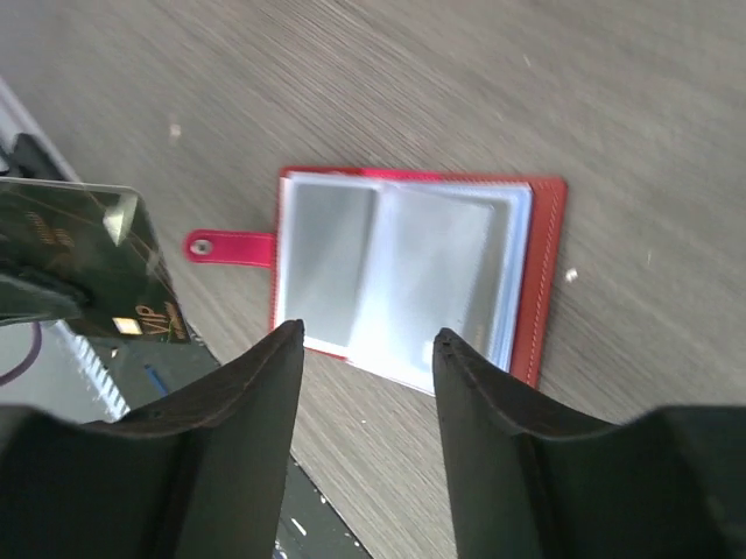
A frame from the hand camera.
In this image, the depth of the red cover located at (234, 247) is roughly 273 millimetres.
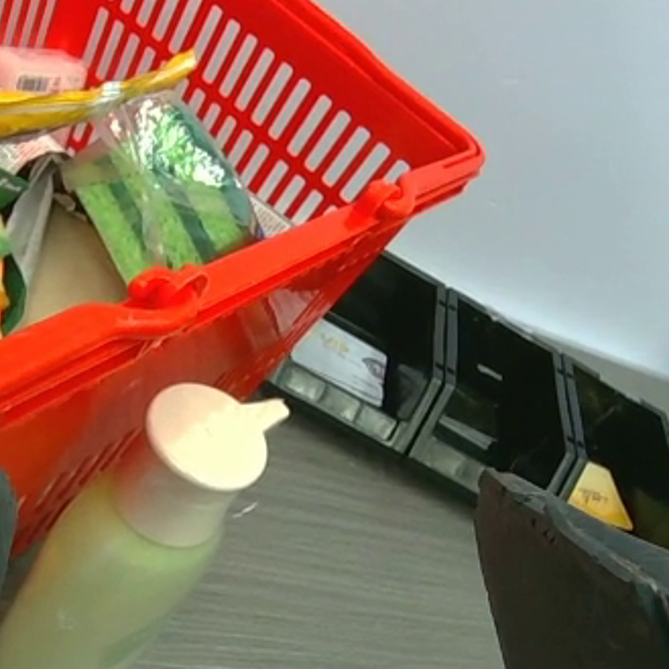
In this image, the depth of the pale green soap bottle is roughly 297 millimetres.
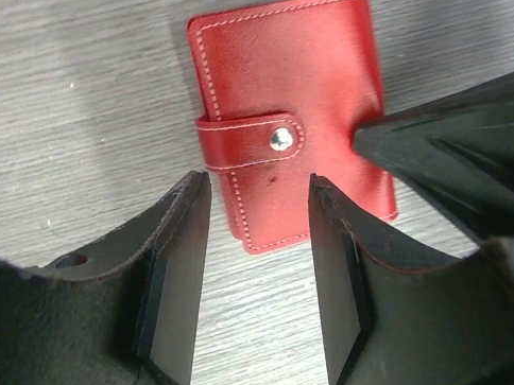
In this image, the depth of the card holder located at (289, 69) is roughly 170 millimetres.
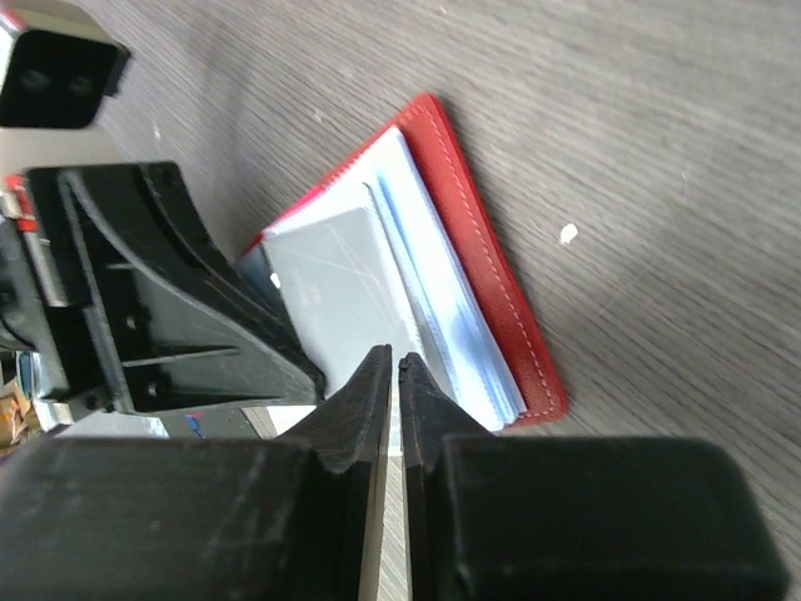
In this image, the depth of the red cover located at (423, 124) is roughly 148 millimetres.
